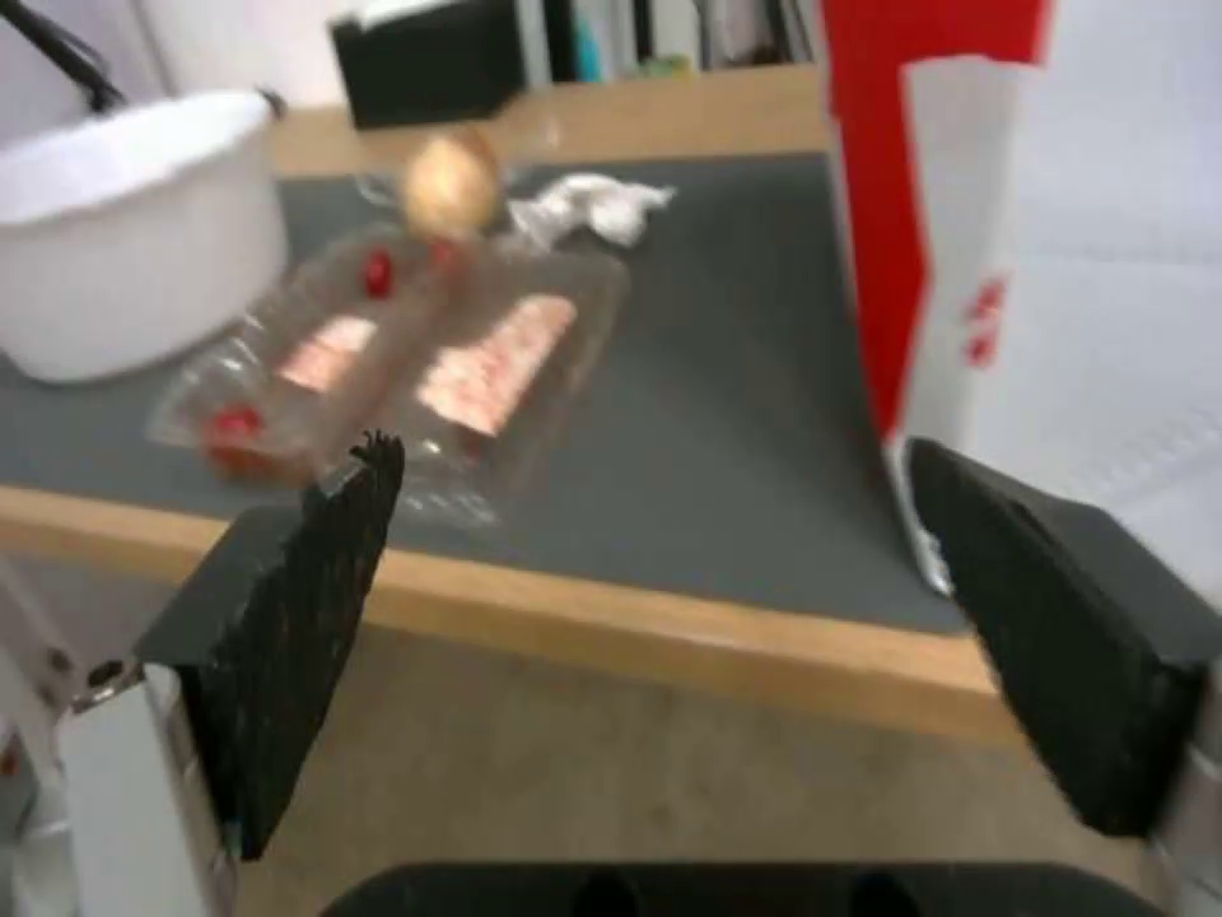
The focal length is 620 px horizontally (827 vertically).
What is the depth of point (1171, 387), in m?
0.168
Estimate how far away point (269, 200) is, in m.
0.474
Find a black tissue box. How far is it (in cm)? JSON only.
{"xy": [447, 61], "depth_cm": 74.6}
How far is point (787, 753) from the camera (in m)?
1.003
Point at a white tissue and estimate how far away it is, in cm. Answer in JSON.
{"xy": [583, 199], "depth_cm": 46.4}
